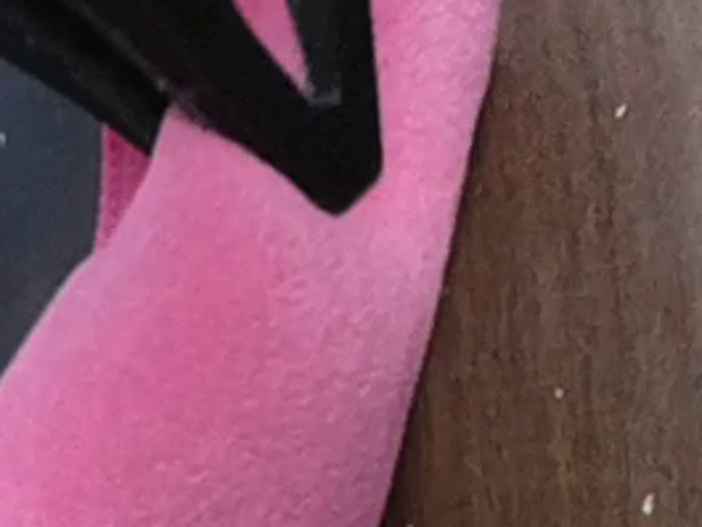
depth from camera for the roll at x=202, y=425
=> 11 cm
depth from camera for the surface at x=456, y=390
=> 15 cm
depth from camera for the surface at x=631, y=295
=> 15 cm
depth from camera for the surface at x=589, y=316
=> 15 cm
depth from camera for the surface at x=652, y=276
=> 15 cm
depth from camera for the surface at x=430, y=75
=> 14 cm
